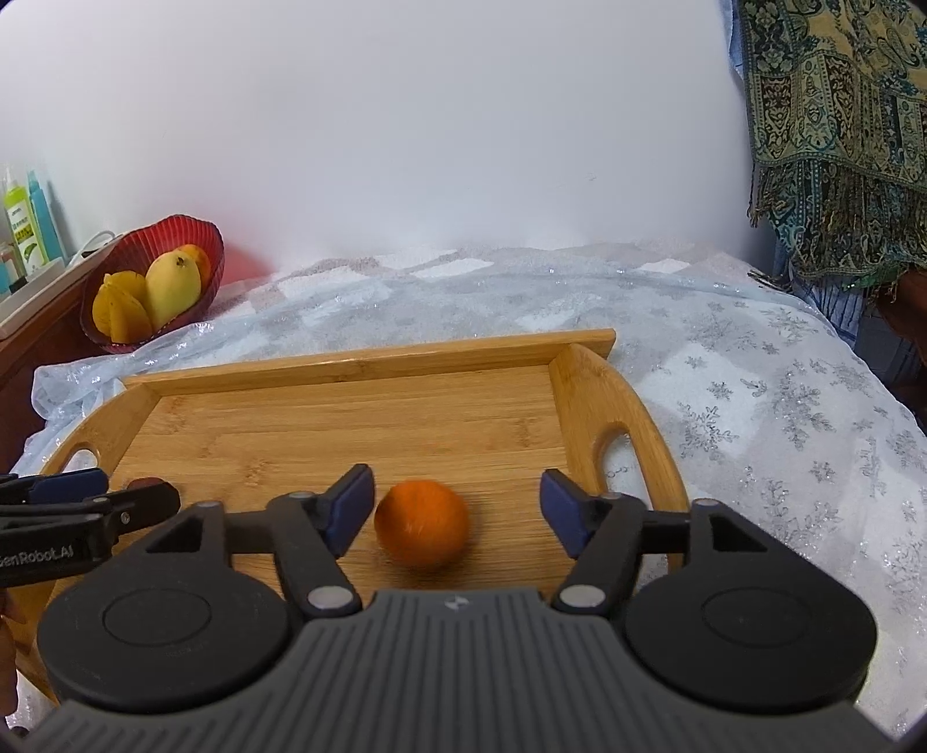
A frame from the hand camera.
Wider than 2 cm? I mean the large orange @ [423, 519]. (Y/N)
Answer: Y
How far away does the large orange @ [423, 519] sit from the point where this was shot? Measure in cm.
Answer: 15.2 cm
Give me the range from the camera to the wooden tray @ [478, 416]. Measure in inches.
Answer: 9.2 in
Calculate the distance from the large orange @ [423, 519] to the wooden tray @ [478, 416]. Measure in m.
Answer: 0.089 m
